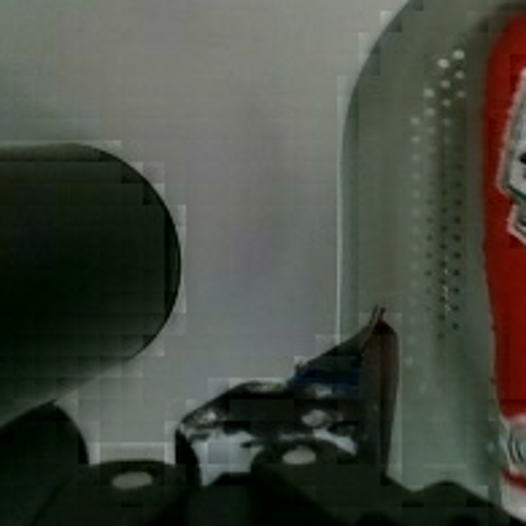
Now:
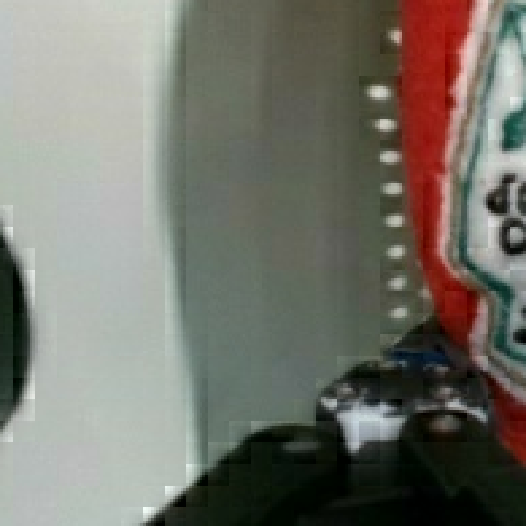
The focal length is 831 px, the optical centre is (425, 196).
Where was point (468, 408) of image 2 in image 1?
on the gripper
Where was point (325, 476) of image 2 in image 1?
on the gripper
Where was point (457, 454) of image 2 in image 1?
on the gripper
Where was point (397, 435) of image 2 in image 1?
on the gripper
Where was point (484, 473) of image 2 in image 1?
on the gripper
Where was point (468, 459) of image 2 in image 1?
on the gripper
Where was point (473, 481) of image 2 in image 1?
on the gripper
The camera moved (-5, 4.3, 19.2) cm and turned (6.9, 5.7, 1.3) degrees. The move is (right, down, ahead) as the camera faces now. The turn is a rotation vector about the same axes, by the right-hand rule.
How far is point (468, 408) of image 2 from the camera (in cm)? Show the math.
Match in image 1: it moves with the camera, so can't triangulate
Estimated depth: about 11.8 cm
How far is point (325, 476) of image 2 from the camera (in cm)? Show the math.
Match in image 1: it moves with the camera, so can't triangulate
Estimated depth: about 9.9 cm
